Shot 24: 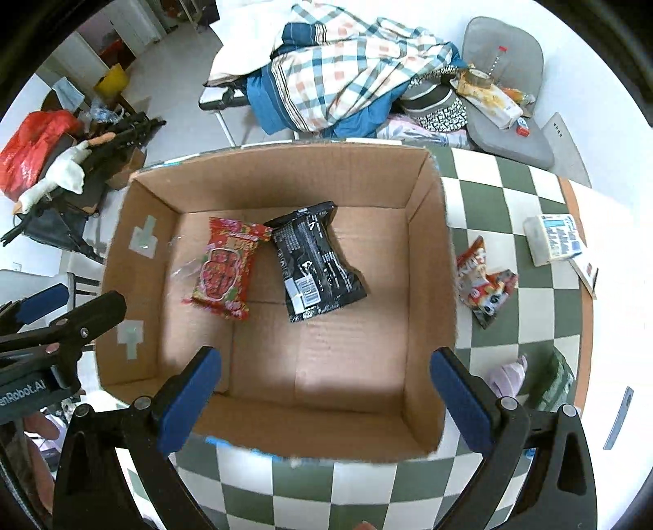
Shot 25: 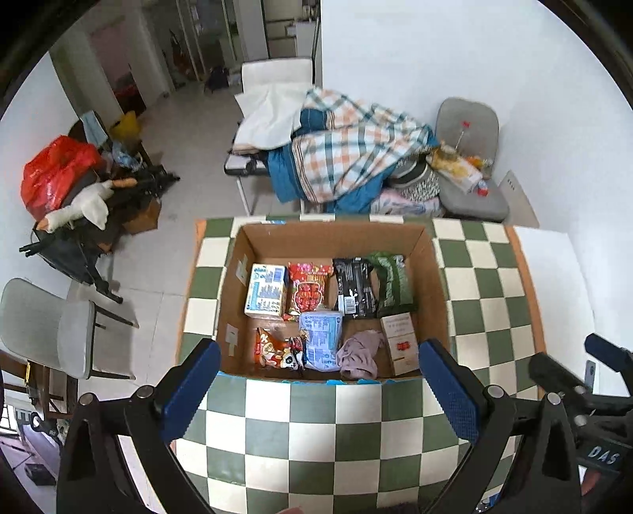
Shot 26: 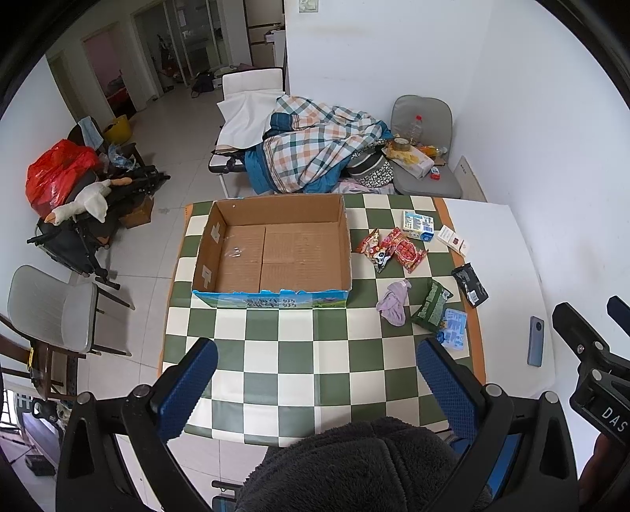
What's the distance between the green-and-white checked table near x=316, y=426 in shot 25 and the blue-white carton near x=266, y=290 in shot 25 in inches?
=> I'd say 9.7 inches.
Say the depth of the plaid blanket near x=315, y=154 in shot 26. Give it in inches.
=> 41.3 inches or so.
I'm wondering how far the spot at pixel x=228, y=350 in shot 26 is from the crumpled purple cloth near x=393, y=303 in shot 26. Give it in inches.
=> About 15.2 inches.
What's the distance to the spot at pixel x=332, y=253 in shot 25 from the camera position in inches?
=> Around 18.1 inches.
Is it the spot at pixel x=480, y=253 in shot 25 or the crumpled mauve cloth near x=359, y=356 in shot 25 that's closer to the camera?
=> That's the crumpled mauve cloth near x=359, y=356 in shot 25.
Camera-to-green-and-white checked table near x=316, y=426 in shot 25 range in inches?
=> About 13.5 inches.
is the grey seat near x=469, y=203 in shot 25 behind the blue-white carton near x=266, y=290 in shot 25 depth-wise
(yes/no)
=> Yes.
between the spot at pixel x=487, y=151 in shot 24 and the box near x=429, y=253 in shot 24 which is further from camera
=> The spot at pixel x=487, y=151 in shot 24 is more distant.
